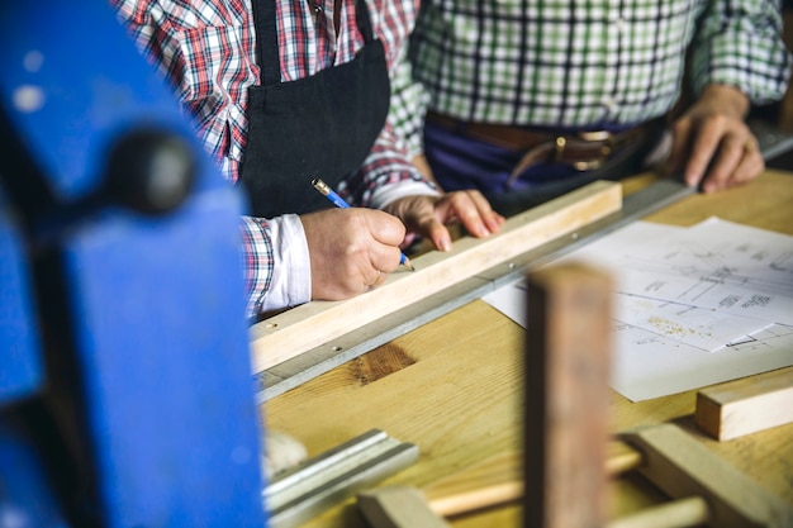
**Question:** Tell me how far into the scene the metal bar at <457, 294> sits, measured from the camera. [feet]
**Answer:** around 4.1 feet

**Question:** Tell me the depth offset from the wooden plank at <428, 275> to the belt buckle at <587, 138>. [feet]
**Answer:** around 1.7 feet

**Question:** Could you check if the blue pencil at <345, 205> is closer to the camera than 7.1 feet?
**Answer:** yes

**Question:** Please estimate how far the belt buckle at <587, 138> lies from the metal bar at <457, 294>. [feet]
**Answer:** around 1.9 feet

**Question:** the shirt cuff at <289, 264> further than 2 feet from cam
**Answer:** yes

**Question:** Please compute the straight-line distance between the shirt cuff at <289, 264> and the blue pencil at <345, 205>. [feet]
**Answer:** around 0.4 feet

